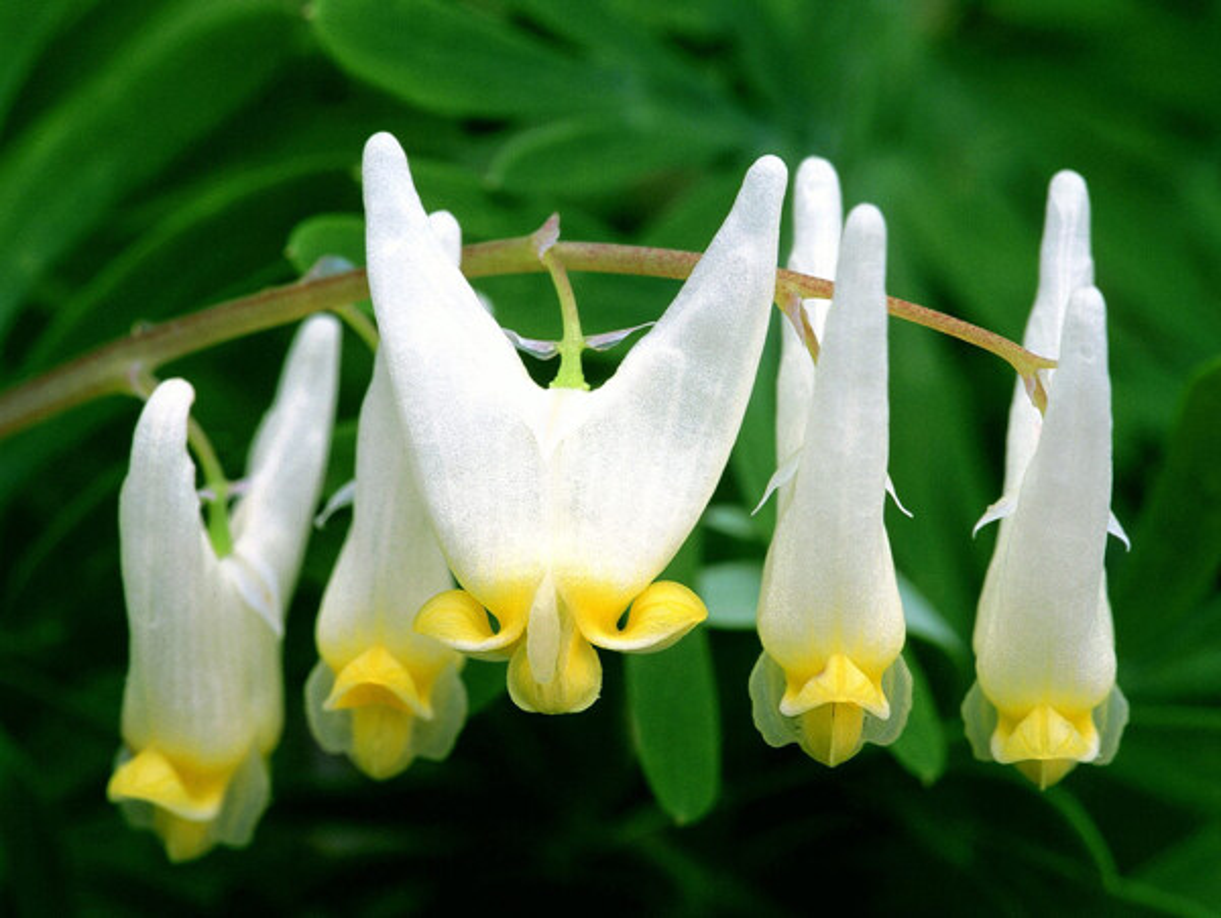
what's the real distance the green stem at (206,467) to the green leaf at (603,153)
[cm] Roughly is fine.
The direct distance between the green stem at (206,467) and the green leaf at (603,153) works out to 2 cm.
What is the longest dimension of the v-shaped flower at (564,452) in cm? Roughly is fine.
Tip to tip, the v-shaped flower at (564,452) measures about 2 cm.
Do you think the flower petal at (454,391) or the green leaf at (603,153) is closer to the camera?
Of the flower petal at (454,391) and the green leaf at (603,153), the camera is closer to the flower petal.
